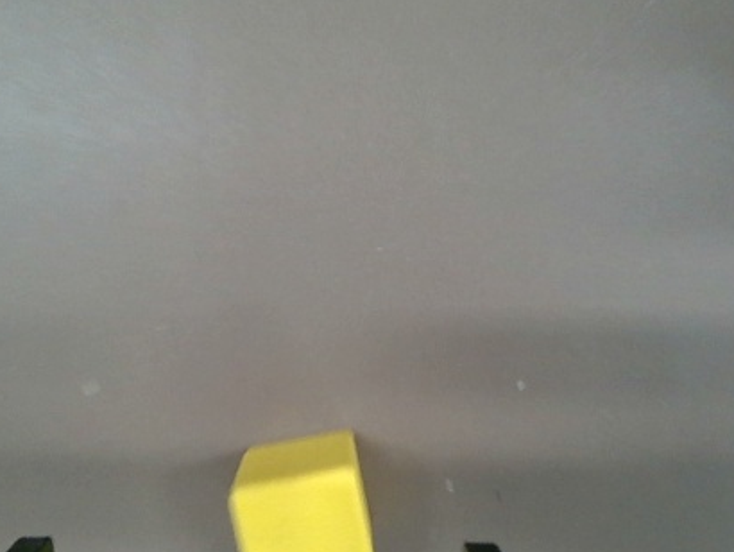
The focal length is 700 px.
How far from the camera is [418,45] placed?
0.288 m

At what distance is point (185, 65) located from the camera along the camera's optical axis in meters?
0.285

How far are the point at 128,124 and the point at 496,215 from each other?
15.9cm

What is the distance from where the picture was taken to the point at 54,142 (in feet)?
0.939

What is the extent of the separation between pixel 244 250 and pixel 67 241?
77mm

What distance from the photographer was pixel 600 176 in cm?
29.7

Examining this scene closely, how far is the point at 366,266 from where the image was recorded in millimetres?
297

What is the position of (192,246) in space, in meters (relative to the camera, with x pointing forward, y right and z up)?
(0.293, -0.075, 0.013)

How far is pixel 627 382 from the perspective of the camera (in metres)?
0.306

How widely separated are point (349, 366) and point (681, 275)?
145 millimetres

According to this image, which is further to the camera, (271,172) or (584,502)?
(584,502)

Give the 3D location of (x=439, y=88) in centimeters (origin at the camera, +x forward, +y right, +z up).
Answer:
(29.0, 2.9, 7.6)

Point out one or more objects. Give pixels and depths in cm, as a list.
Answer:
- yellow block [305,517]: 26.2 cm

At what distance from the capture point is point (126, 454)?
0.302 m

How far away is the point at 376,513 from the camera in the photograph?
30.9 centimetres

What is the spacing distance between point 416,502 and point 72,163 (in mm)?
211
